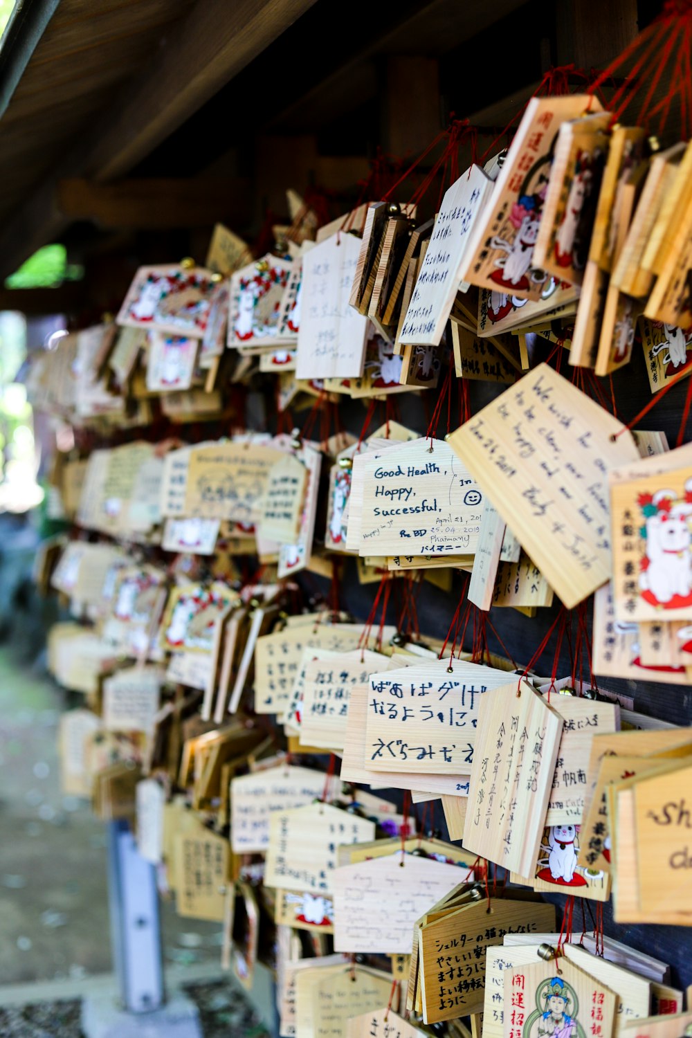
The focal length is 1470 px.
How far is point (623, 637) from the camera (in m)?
1.292
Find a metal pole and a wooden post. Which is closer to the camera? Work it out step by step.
Metal pole: at (133, 922), depth ≈ 306.0 cm
Wooden post: at (410, 105), depth ≈ 186.8 cm
Compare the depths: 186.8 < 306.0
Closer to the camera: wooden post
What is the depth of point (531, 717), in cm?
144.4
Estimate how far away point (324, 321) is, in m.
1.717
